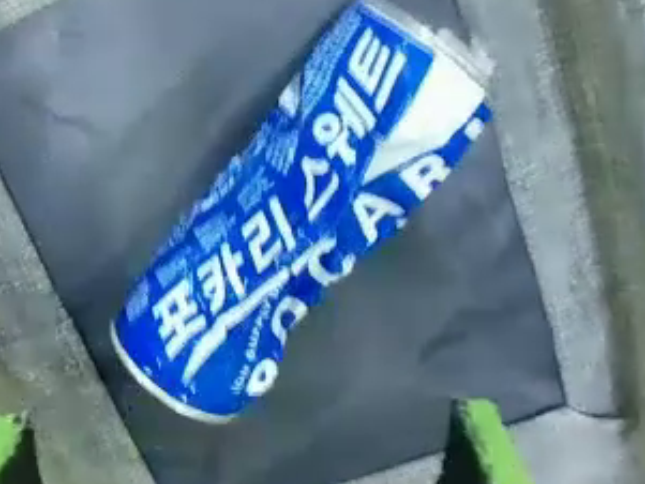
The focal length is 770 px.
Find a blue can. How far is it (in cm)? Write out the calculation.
Position in the image: (303, 206)
Edges: (232, 160), (360, 258)
Size in the image = √((360 − 232)² + (258 − 160)²) = 161 px
Physical size ≈ 4.7 cm
Depth = focal length × physical size ÷ size in the image = 770 × 4.7 ÷ 161 = 22.5 cm
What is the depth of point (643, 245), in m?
0.209
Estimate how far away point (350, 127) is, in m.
0.204
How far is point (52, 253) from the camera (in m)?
0.258
